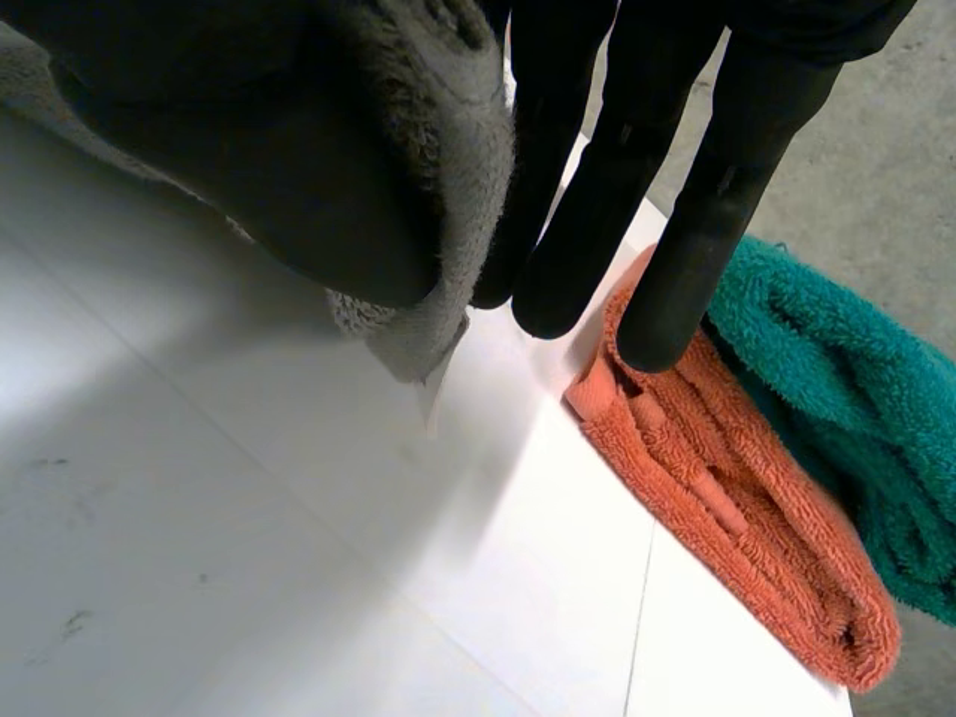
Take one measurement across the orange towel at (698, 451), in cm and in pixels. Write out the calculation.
Real size ~ 18.8 cm
Opposite edges: (603, 320), (869, 688)
Size in the image = sqrt((869 - 603)**2 + (688 - 320)**2) = 454 px
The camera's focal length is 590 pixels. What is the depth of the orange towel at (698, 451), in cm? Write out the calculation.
Distance from the camera = focal length * real size / size in the image = 590 * 18.8 / 454 = 24.4 cm
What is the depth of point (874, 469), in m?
0.221
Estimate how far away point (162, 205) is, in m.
0.187
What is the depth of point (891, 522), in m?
0.224
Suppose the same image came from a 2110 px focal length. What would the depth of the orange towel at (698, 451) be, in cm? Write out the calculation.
Distance from the camera = focal length * real size / size in the image = 2110 * 18.8 / 454 = 87.4 cm
